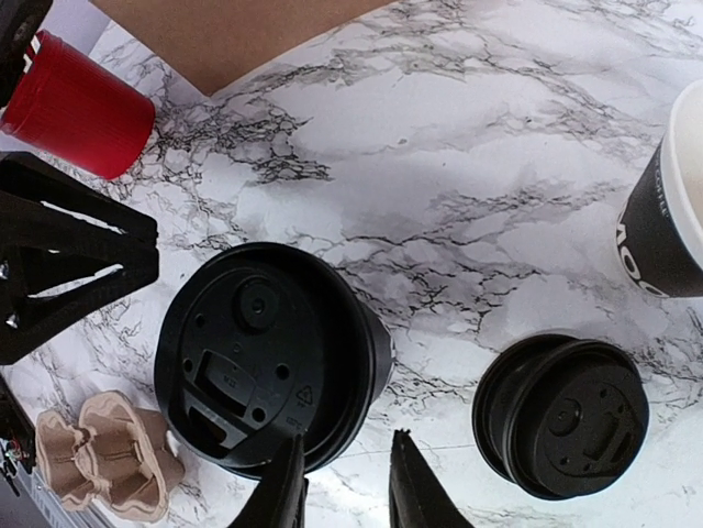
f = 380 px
Q1. Starting at the black cup at (271, 354) in the picture, which direction, right or left, leads horizontally to the red cup at (69, 109)?
A1. Left.

Q2. To keep a tool well away from the black cup at (271, 354), on which side of the red cup at (69, 109) should it wait, right or left in the image?
A2. Left.

Q3. Which wording, closer to or farther from, turns 'the black cup at (271, 354) is ___ the lens than the red cup at (69, 109)' into a correct statement?
A3. Closer to.

